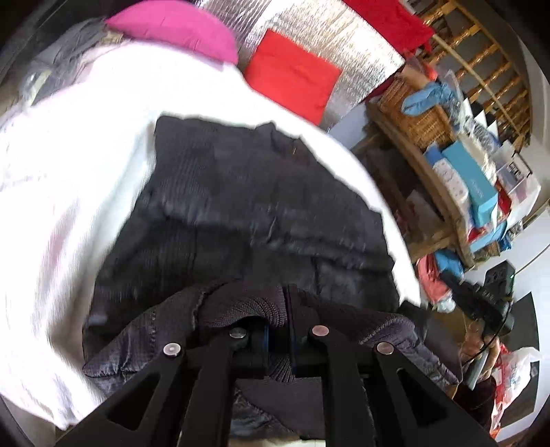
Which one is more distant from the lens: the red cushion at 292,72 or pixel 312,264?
My answer is the red cushion at 292,72.

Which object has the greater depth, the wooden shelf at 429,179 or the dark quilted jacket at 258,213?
It would be the wooden shelf.

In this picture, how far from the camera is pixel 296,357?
The camera is 66 mm from pixel 296,357.

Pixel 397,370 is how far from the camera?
It's about 52 mm away.

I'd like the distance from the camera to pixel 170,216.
Depth: 179 mm.

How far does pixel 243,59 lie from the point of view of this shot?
683 mm or so.

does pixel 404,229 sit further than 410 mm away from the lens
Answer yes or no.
Yes

